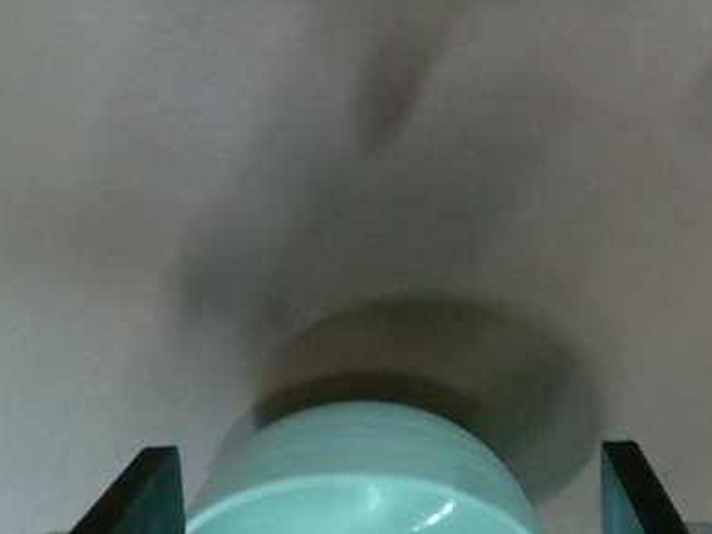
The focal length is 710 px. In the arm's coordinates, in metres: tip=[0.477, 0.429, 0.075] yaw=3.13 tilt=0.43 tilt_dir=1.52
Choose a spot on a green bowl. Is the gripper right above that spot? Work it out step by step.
Green bowl: pixel (356, 531)
Where the gripper would land: (409, 250)
Error right in the image: about -0.025 m
Error up in the image: about -0.121 m
Image right, in the arm's axes = (cos(yaw), sin(yaw)) = (cos(3.13), sin(3.13)) = (-1.000, 0.012)
Image up, in the arm's axes = (-sin(yaw), cos(yaw)) = (-0.012, -1.000)
Move = error right * image right + error up * image up = -0.025 * (-1.000, 0.012) + (-0.121) * (-0.012, -1.000) = (0.026, 0.121) m
Goal = tip + move = (0.477, 0.429) + (0.026, 0.121) = (0.503, 0.550) m
Length of the move = sqrt(0.026^2 + 0.121^2) = 0.124 m
Lined up (within 0.02 m)? 0.124 >= 0.02, so no
